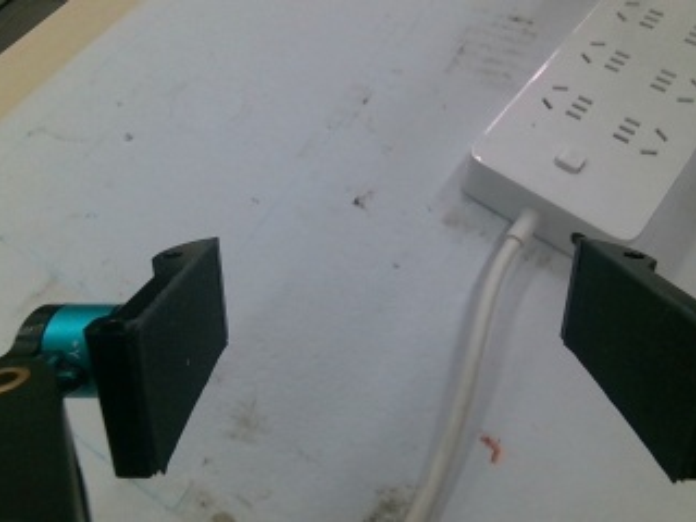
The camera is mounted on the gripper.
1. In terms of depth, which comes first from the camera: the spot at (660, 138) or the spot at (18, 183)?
the spot at (660, 138)
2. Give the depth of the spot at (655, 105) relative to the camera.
23.6 centimeters
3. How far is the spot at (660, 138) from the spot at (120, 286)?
28.1 centimeters
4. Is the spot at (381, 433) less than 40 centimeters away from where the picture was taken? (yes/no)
yes
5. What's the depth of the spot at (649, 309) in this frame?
8.1 centimeters
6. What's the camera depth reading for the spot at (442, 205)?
25.4 centimeters
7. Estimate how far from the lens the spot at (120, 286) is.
24.7 centimeters
